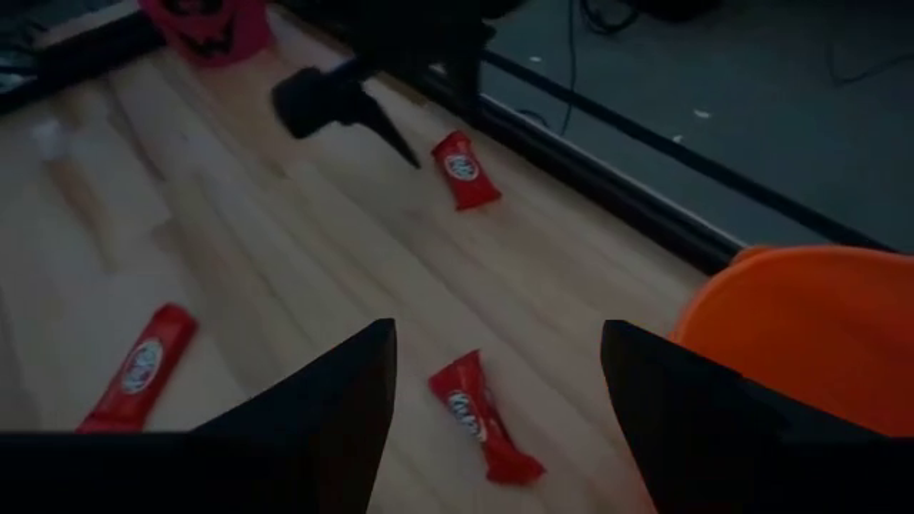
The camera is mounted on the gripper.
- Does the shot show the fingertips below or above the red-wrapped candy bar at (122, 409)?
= above
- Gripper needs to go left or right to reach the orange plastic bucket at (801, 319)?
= right
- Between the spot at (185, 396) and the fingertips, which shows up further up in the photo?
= the fingertips
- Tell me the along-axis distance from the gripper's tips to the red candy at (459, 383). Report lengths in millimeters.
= 126
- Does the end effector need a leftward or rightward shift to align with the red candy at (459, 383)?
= left
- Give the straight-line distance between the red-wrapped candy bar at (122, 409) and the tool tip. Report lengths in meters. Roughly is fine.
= 0.29
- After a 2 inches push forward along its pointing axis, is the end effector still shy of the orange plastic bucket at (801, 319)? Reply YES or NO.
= YES
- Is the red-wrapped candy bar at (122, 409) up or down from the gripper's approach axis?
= down
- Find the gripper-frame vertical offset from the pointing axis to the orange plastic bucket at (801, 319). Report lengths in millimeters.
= down 39
